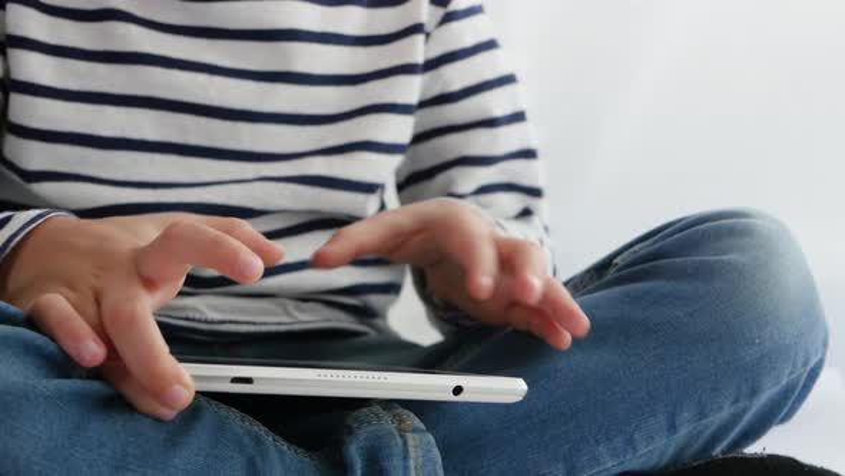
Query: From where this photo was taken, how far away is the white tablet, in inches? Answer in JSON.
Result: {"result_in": 19}
